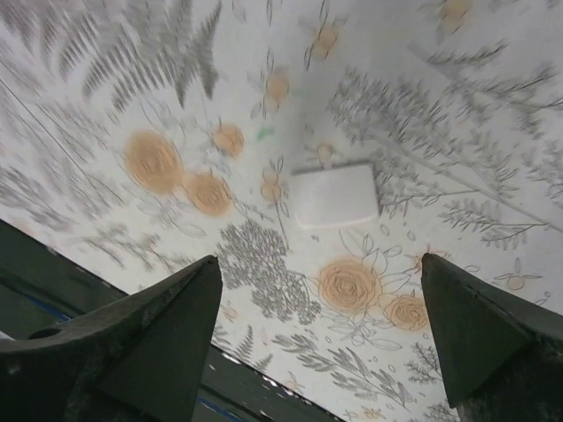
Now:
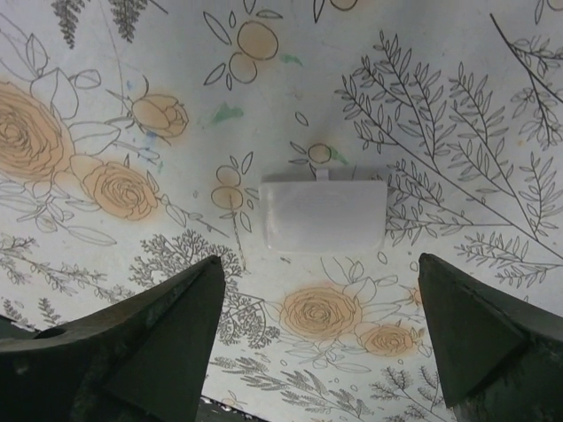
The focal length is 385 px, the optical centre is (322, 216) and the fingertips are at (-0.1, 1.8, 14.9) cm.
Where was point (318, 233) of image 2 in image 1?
[333, 212]
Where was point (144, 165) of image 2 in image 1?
[221, 174]
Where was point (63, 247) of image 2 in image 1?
[175, 241]
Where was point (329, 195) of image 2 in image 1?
[334, 181]
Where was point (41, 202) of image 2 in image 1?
[164, 208]
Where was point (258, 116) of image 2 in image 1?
[283, 132]
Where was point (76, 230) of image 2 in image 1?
[183, 226]
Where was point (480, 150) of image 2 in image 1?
[432, 133]
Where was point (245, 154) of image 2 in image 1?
[278, 158]
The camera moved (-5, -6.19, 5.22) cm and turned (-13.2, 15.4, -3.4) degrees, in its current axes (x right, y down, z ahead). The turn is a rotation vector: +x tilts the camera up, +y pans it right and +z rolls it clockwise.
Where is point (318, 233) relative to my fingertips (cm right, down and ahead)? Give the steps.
Same point in image 1: (333, 212)
Lens distortion: small
Without the rotation = (333, 212) rotated by (13.2, -15.4, 3.4) degrees = (229, 117)
Shift in y = 117 - 233 = -116 px
Pixels from centre = 117 - 216 = -99 px
Depth = (focal length * move down - pixels from centre * move ahead) / shift = (385 * (-6.19) - (-99) * 5.22) / (-116) = (-2383.15 - (-516.78)) / (-116) = -1866.37 / (-116) = 16.1 cm
Right of the camera = (x - centre x) * depth / focal length = (318 - 322) * 16.1 / 385 = -0.2 cm
Down from the camera = (y - centre y) * depth / focal length = (233 - 216) * 16.1 / 385 = 0.7 cm
From the fingertips = (right, down, depth) - fingertips = (-0.2, 0.7, 16.1) - (-0.1, 1.8, 14.9) = (-0.1, -1.1, 1.2) cm
Would closing now pinch that exact spot? no
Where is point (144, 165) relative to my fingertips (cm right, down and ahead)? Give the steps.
Same point in image 1: (221, 174)
Lens distortion: small
Without the rotation = (221, 174) rotated by (13.2, -15.4, 3.4) degrees = (94, 58)
Shift in y = 58 - 165 = -107 px
Pixels from centre = 58 - 216 = -158 px
Depth = (focal length * move down - pixels from centre * move ahead) / shift = (385 * (-6.19) - (-158) * 5.22) / (-107) = (-2383.15 - (-824.76)) / (-107) = -1558.39 / (-107) = 14.6 cm
Right of the camera = (x - centre x) * depth / focal length = (144 - 322) * 14.6 / 385 = -6.8 cm
Down from the camera = (y - centre y) * depth / focal length = (165 - 216) * 14.6 / 385 = -1.9 cm
From the fingertips = (right, down, depth) - fingertips = (-6.8, -1.9, 14.6) - (-0.1, 1.8, 14.9) = (-6.7, -3.7, -0.3) cm
Would closing now pinch that exact spot? no
